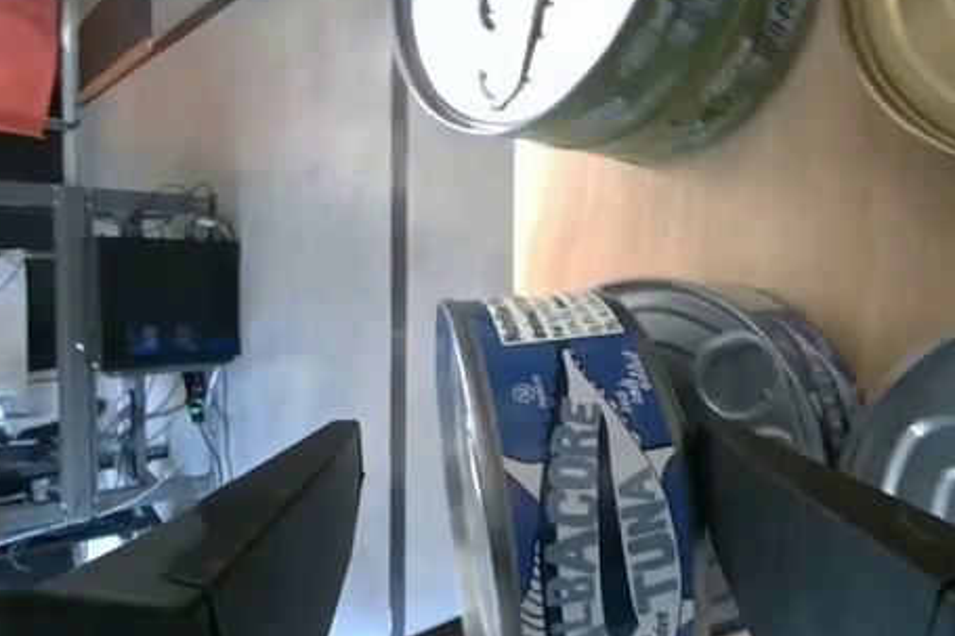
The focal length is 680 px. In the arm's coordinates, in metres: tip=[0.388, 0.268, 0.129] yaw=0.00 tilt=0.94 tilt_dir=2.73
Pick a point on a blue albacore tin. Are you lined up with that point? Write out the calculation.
Blue albacore tin: at (586, 502)
Going straight down, the gripper lands at: (537, 454)
Offset right in the image ~ 0.011 m
Offset up in the image ~ -0.006 m
Image right, in the arm's axes = (cos(yaw), sin(yaw)) = (cos(0.00), sin(0.00)) = (1.000, 0.000)
Image up, in the arm's axes = (-sin(yaw), cos(yaw)) = (0.000, 1.000)
Move = offset right * image right + offset up * image up = 0.011 * (1.000, 0.000) + (-0.006) * (0.000, 1.000) = (0.011, -0.006) m
Target = tip + move = (0.388, 0.268) + (0.011, -0.006) = (0.399, 0.262) m
Length of the move = sqrt(0.011**2 + (-0.006)**2) = 0.013 m
Lined up (within 0.02 m)? 0.013 < 0.02, so yes
